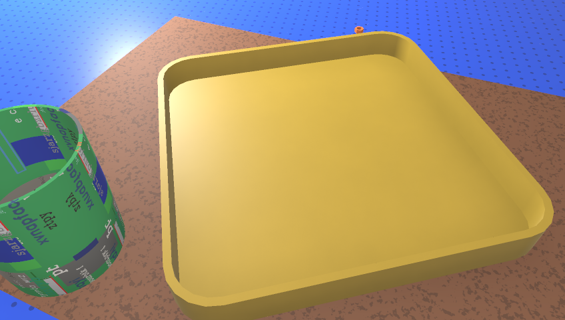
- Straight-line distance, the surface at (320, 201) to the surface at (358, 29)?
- 0.283 metres
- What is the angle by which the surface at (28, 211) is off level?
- 90°
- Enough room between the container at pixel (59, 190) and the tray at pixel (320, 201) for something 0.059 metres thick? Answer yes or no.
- no
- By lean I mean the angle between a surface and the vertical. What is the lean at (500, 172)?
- 0°
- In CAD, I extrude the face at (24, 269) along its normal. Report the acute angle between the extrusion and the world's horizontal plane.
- 2°
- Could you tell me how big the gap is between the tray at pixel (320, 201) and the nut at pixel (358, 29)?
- 0.047 metres
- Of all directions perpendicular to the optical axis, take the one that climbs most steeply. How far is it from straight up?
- 46°
